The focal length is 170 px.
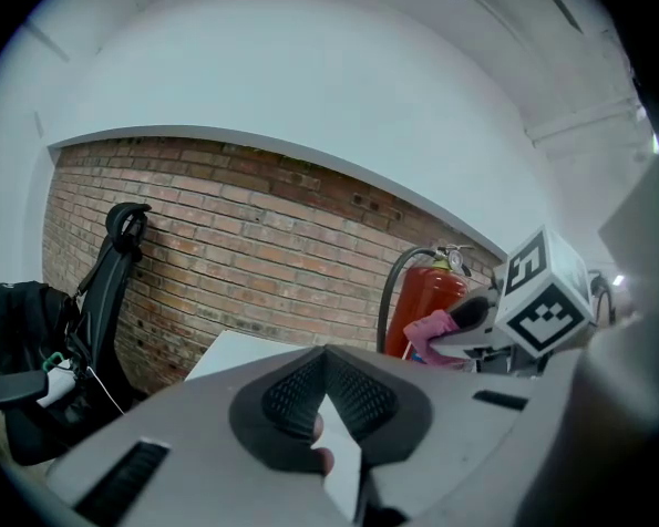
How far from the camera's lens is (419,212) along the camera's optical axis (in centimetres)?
69.6

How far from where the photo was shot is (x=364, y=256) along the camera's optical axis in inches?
25.99

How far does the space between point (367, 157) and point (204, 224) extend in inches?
24.22

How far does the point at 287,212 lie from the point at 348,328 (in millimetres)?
523

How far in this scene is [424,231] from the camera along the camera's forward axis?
711 millimetres

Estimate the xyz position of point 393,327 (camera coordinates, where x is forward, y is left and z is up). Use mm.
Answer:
(298, -123, -122)

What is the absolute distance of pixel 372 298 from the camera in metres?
0.68

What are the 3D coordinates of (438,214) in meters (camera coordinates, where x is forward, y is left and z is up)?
(0.623, -0.457, 0.207)

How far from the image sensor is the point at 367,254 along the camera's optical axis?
0.66 meters

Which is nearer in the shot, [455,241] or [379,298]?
[379,298]

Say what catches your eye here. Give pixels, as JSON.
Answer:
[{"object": "black chair", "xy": [103, 301]}]

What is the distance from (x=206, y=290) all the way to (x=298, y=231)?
1.376 ft

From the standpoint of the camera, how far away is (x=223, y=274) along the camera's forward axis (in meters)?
0.55

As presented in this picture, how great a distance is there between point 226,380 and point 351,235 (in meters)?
0.62

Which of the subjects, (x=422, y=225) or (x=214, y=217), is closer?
(x=214, y=217)

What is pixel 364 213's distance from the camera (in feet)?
2.11

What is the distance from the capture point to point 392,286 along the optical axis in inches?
9.86

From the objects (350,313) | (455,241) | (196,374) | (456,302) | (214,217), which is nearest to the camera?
(456,302)
